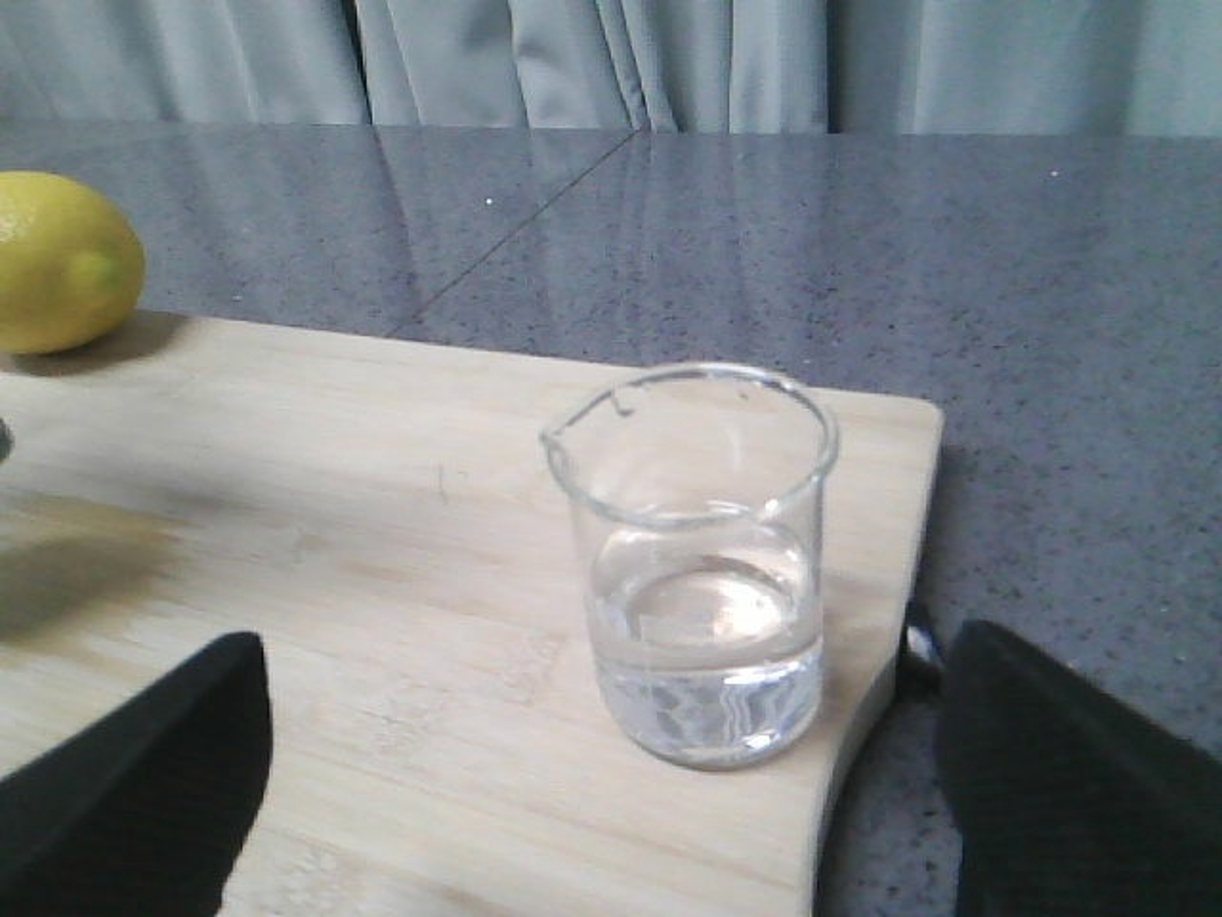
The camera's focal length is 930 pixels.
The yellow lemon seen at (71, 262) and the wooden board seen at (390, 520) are 16.4 cm apart.
